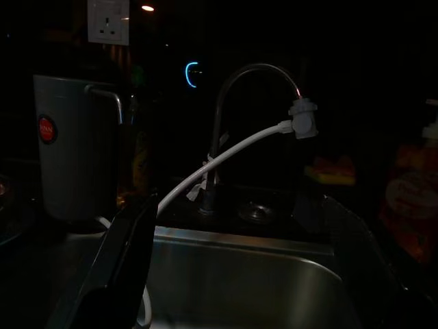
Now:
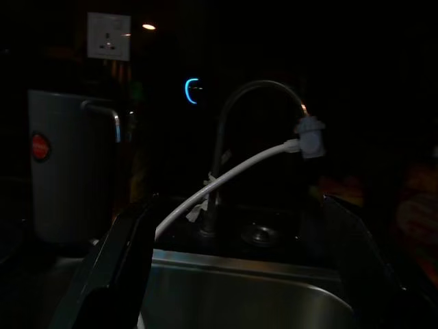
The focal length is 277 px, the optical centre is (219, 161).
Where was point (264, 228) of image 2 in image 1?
[261, 207]
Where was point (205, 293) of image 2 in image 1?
[205, 265]
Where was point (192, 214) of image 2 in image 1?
[192, 194]
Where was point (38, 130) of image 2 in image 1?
[45, 113]
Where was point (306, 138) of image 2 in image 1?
[299, 119]
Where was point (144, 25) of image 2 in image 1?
[142, 7]
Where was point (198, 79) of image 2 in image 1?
[197, 63]
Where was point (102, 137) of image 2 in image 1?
[105, 120]
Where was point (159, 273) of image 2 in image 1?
[162, 248]
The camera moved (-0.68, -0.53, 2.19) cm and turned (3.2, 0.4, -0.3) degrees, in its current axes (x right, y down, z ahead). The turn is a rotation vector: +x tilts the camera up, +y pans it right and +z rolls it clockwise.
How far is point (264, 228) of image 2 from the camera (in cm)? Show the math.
Same point in image 1: (261, 207)
Lens distortion: small
Corrected for the turn = (261, 207) rotated by (-3.2, -0.4, 0.3) degrees = (259, 223)
Disparity in x = 259 - 264 = -5 px, too small to triangulate
Depth ~ 54.4 cm
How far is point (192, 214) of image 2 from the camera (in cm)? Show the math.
Same point in image 1: (192, 194)
Lens distortion: small
Corrected for the turn = (192, 194) rotated by (-3.2, -0.4, 0.3) degrees = (190, 210)
Disparity in y = 210 - 214 = -4 px, too small to triangulate
Depth ~ 50.6 cm
